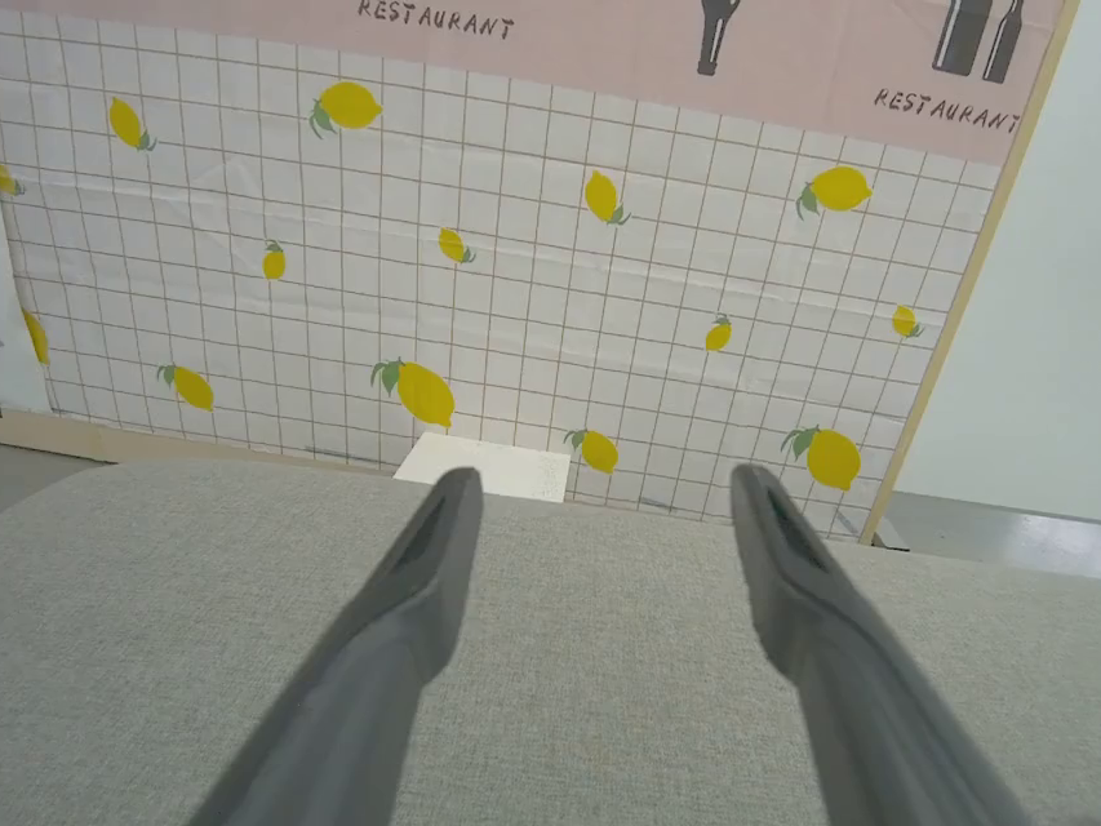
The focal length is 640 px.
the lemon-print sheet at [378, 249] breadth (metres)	0.45
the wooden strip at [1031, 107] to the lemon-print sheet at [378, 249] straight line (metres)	0.78
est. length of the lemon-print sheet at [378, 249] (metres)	1.22
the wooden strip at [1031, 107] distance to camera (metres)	0.69
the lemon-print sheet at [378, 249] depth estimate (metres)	0.80
